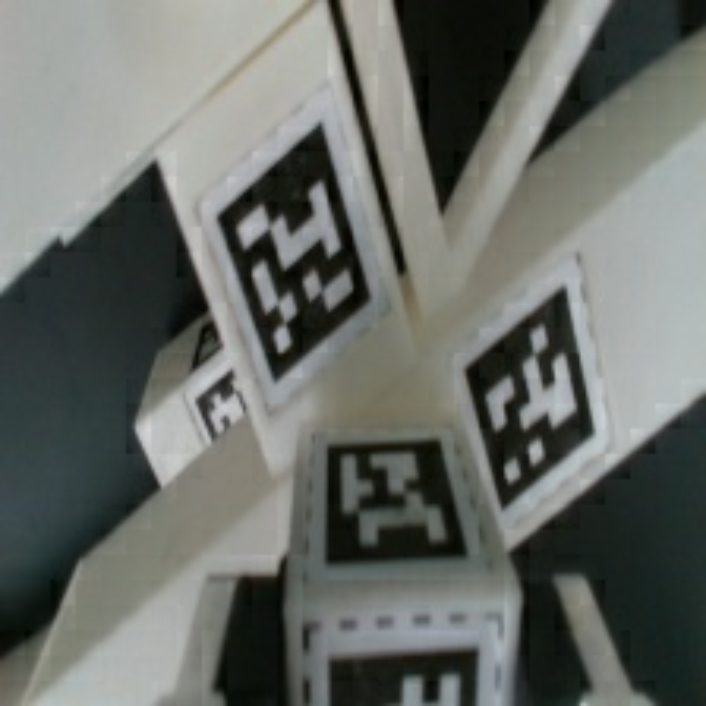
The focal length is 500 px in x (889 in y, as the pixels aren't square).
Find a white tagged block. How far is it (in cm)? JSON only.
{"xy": [527, 382], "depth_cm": 9.7}
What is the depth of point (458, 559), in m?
0.065
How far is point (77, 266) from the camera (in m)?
0.189
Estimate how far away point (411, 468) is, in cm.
7.7
